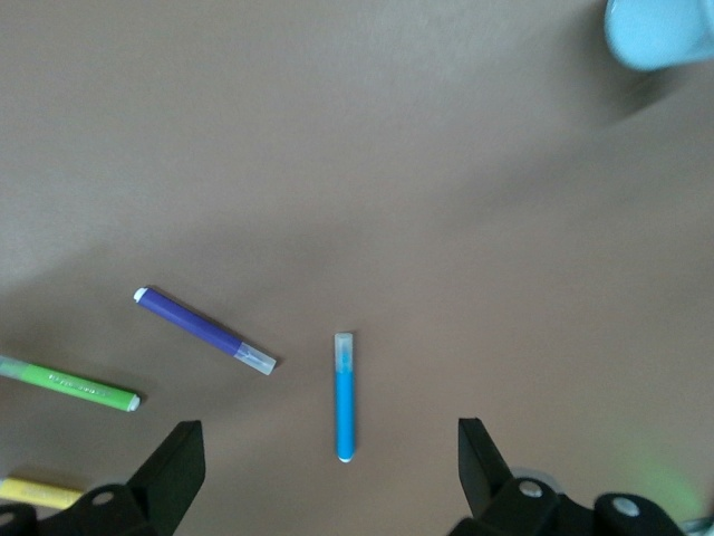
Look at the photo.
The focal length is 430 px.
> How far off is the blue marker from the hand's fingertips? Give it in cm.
approx 24.2 centimeters
